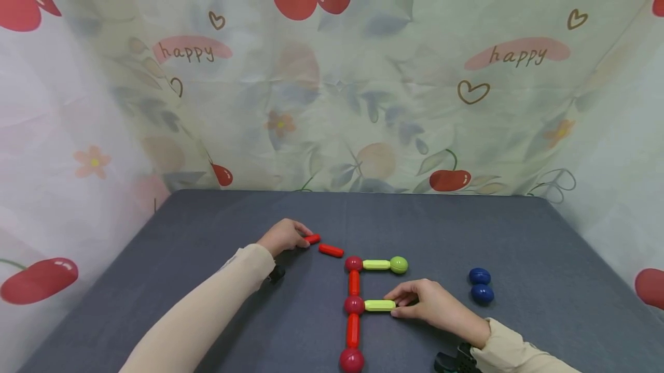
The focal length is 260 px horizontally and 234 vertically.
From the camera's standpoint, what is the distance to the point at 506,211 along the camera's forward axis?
64.9cm

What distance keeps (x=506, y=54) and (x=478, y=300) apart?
18.70 inches

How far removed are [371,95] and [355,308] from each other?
0.458 m

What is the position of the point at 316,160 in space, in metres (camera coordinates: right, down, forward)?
(-0.040, -0.076, 0.677)

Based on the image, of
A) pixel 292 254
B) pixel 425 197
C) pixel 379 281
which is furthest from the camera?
pixel 425 197

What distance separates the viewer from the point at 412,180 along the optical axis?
67.4cm

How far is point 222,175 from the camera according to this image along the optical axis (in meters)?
0.688

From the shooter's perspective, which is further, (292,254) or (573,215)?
(573,215)

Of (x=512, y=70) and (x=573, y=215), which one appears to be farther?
(x=573, y=215)

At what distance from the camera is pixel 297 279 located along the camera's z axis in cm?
49.1

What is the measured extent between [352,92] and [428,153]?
0.781 ft

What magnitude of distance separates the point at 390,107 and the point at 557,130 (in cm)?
36.2

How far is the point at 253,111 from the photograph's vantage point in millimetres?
578

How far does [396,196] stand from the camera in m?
0.694

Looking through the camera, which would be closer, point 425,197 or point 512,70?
point 512,70

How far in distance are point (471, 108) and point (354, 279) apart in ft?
1.441

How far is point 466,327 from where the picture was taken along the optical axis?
1.114 feet

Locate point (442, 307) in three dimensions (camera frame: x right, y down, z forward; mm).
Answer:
(158, 191, 366)

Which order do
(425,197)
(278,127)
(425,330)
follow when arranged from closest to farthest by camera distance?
(425,330) < (278,127) < (425,197)

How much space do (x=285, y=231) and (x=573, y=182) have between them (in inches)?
28.56

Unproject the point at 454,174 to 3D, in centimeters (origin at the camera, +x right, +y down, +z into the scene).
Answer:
(31.0, -3.5, 64.9)

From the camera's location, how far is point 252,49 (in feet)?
1.633

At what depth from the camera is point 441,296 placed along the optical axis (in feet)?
1.237
